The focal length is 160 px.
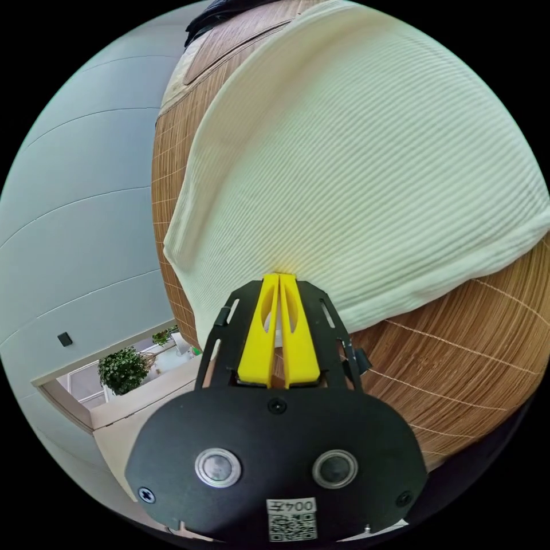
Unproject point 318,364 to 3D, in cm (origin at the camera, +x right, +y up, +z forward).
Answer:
(1.8, -3.8, 6.5)

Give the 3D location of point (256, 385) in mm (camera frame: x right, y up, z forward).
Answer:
(-9, -45, 59)

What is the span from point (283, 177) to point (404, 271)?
113 mm

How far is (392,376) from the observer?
0.363ft

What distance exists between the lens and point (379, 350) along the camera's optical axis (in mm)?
114

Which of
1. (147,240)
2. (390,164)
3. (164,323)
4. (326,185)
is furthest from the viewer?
(164,323)

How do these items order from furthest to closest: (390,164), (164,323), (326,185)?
1. (164,323)
2. (326,185)
3. (390,164)

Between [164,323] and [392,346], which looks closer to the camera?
[392,346]

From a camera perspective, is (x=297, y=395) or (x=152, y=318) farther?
(x=152, y=318)

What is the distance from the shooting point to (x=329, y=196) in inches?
4.00

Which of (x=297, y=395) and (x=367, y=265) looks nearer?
(x=297, y=395)

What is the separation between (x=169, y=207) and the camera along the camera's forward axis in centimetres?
29.4

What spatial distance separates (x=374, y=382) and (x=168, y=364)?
3.227 m

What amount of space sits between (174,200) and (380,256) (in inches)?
14.82

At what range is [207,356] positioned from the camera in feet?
0.222

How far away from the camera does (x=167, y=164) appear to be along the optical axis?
256 mm

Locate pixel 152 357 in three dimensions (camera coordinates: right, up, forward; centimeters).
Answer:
(-210.3, -130.2, 200.3)

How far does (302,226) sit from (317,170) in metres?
0.044

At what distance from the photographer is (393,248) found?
84 mm

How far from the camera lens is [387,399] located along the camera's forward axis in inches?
4.71

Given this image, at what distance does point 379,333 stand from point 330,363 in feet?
0.249

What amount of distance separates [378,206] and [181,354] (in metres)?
2.950

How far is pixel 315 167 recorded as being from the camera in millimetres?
99
